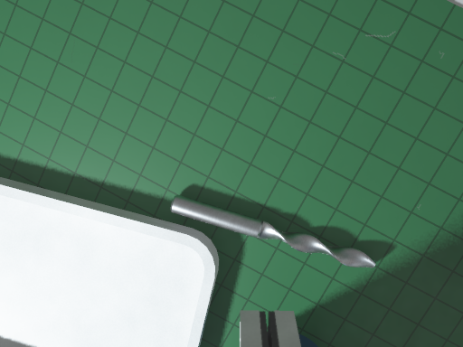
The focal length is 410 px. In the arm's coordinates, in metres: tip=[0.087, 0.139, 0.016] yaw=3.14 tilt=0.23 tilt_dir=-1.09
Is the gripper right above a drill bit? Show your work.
Drill bit: at (267, 231)
Spot straight below the gripper: (272, 245)
Error right in the image ≈ -0.003 m
Error up in the image ≈ 0.010 m
Image right, in the arm's axes = (cos(yaw), sin(yaw)) = (cos(3.14), sin(3.14)) = (-1.000, 0.002)
Image up, in the arm's axes = (-sin(yaw), cos(yaw)) = (-0.002, -1.000)
Move = error right × image right + error up × image up = -0.003 × (-1.000, 0.002) + 0.010 × (-0.002, -1.000) = (0.003, -0.010) m
Goal = tip + move = (0.087, 0.139) + (0.003, -0.010) = (0.090, 0.129) m
Distance to move = √(0.003² + (-0.010)²) = 0.010 m
Lined up (within 0.02 m)? 0.010 < 0.02, so yes
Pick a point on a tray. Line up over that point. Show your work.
Tray: at (98, 274)
Spot straight below the gripper: (272, 245)
Error right in the image ≈ -0.095 m
Error up in the image ≈ -0.018 m
Image right, in the arm's axes = (cos(yaw), sin(yaw)) = (cos(3.14), sin(3.14)) = (-1.000, 0.002)
Image up, in the arm's axes = (-sin(yaw), cos(yaw)) = (-0.002, -1.000)
Move = error right × image right + error up × image up = -0.095 × (-1.000, 0.002) + (-0.018) × (-0.002, -1.000) = (0.095, 0.018) m
Goal = tip + move = (0.087, 0.139) + (0.095, 0.018) = (0.182, 0.157) m
Distance to move = √(0.095² + 0.018²) = 0.097 m
Lined up before the move (within 0.02 m)? 0.097 ≥ 0.02, so no
